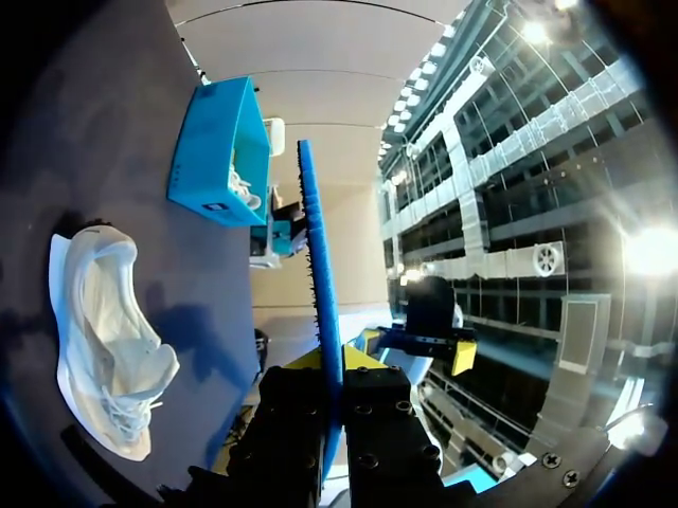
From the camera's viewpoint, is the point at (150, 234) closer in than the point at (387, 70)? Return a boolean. true
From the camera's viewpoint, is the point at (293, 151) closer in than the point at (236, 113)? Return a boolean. false
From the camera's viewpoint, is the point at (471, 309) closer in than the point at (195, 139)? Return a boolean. false
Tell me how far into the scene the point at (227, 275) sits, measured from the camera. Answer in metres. 0.689 metres
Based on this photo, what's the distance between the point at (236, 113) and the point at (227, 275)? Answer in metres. 0.515 metres
